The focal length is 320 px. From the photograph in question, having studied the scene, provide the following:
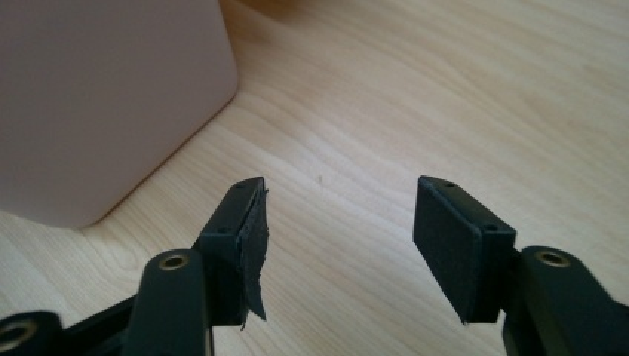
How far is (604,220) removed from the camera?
7.26 inches

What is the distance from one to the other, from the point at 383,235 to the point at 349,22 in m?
0.173

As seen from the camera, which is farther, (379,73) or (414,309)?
(379,73)

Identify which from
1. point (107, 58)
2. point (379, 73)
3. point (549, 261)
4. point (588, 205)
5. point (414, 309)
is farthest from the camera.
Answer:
point (379, 73)

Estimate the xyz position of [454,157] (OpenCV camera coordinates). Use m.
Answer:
(0.090, -0.013, 0.204)

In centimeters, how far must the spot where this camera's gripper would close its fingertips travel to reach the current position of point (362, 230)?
7.8

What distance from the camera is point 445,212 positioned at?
0.083 metres

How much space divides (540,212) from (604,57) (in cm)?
14.4

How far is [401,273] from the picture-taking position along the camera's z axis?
17.5 cm

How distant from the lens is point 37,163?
0.140m

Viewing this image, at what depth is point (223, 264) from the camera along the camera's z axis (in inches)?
2.77

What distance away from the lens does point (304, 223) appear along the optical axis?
0.188 metres

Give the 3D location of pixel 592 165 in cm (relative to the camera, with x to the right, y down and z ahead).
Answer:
(17.4, -0.8, 19.9)

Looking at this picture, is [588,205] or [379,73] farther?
[379,73]

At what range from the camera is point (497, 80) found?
229mm

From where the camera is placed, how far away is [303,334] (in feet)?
0.535

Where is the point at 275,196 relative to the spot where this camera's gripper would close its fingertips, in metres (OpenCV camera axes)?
(-0.032, 0.002, 0.083)

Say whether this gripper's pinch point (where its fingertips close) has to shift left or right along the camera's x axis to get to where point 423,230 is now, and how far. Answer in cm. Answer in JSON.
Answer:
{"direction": "right", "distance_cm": 2.4}

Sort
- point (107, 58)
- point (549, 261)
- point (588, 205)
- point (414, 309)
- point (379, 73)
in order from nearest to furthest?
point (549, 261) → point (107, 58) → point (414, 309) → point (588, 205) → point (379, 73)

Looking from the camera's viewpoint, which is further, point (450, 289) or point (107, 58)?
point (107, 58)

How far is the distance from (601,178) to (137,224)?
28.2cm

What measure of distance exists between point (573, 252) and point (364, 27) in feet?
0.678

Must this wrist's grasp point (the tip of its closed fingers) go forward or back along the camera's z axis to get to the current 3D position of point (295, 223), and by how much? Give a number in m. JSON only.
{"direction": "forward", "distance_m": 0.075}

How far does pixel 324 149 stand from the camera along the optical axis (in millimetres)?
208

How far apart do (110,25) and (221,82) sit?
0.079 meters

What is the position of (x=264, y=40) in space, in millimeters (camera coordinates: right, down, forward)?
(-38, -108, 250)

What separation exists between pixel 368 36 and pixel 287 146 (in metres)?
0.115
